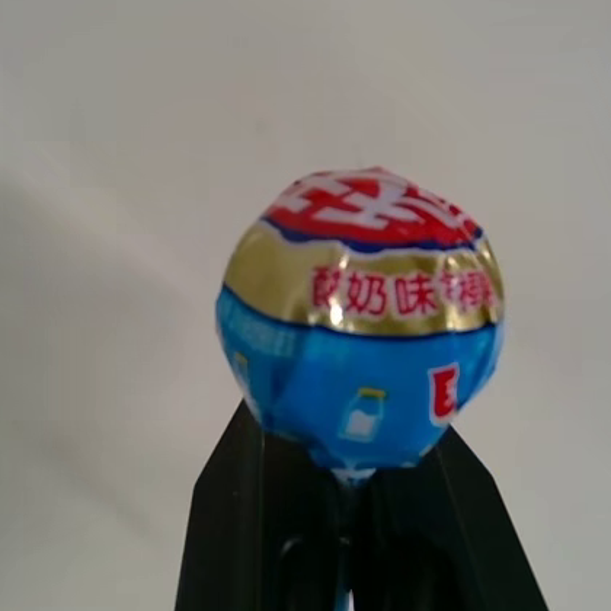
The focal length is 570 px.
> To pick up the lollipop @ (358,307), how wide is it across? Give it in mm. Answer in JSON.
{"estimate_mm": 32}
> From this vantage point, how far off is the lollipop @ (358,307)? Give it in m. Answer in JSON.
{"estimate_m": 0.059}
